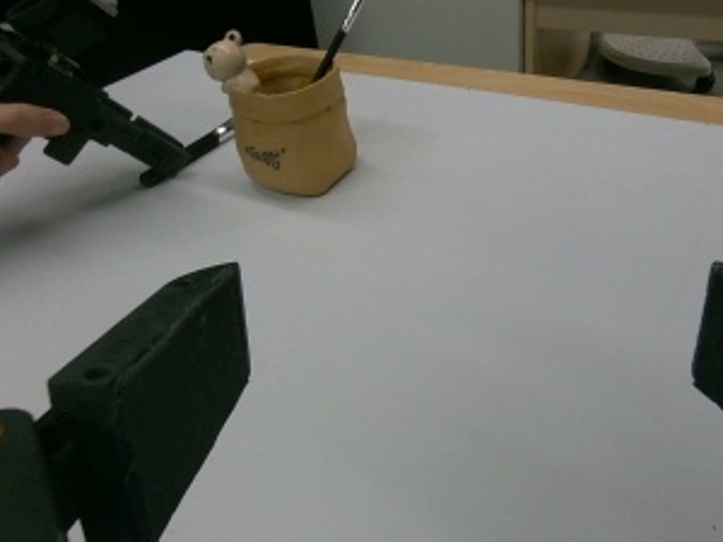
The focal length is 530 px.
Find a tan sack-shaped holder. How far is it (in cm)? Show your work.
Position in the image: (295, 136)
Edge pixels: (237, 135), (344, 118)
Apparent span = √((344 − 237)² + (135 − 118)²) = 108 px
Real span ≈ 7.3 cm
Distance = focal length × real span ÷ apparent span = 530 × 7.3 ÷ 108 = 35.8 cm
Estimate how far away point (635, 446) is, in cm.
20.4
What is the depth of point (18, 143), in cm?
33.5
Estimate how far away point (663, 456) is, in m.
0.200
